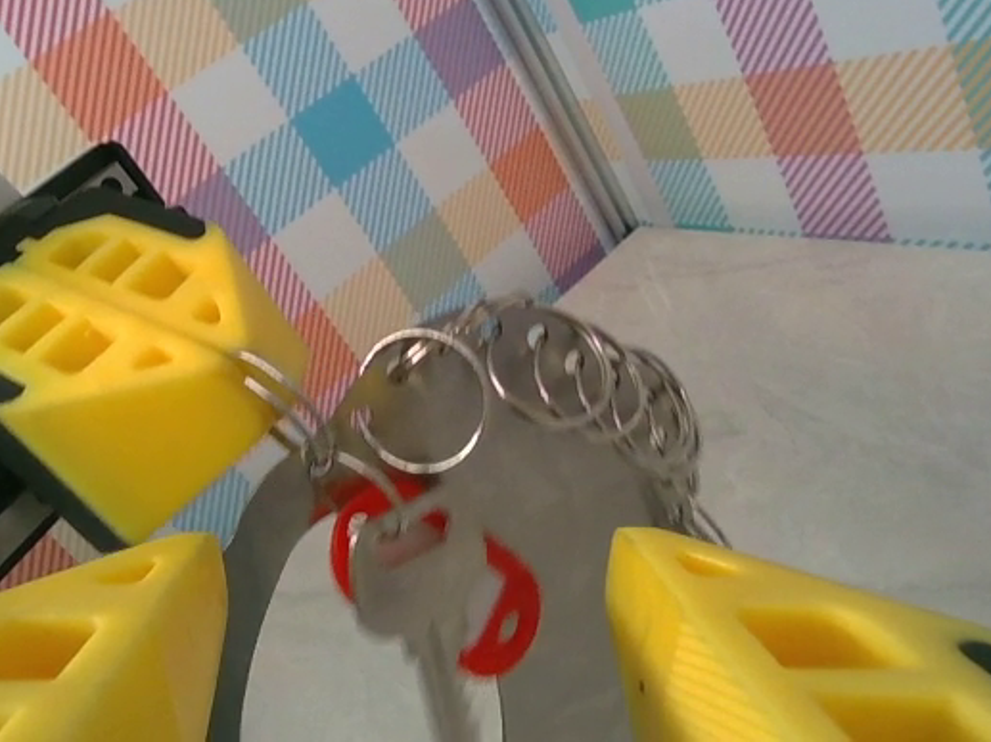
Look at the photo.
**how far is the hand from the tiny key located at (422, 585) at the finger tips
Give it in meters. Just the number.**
0.033

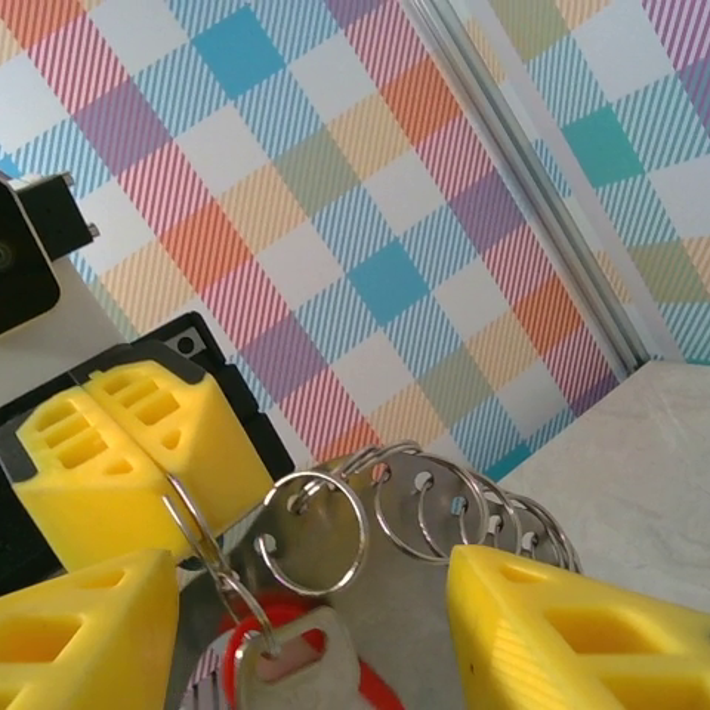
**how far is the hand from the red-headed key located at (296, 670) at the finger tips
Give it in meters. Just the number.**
0.025

